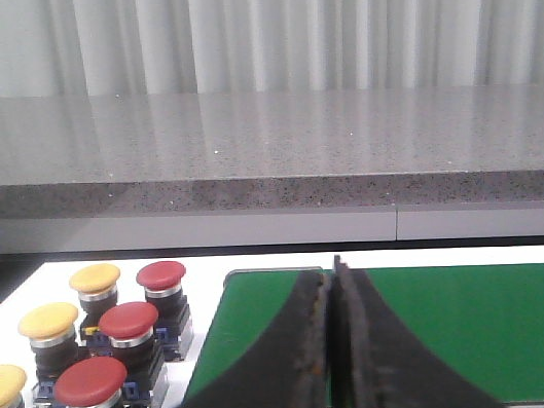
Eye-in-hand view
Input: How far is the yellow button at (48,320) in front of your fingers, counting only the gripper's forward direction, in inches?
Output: 8.1 inches
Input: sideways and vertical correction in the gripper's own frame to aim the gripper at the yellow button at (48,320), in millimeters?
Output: 191 millimeters left, 137 millimeters down
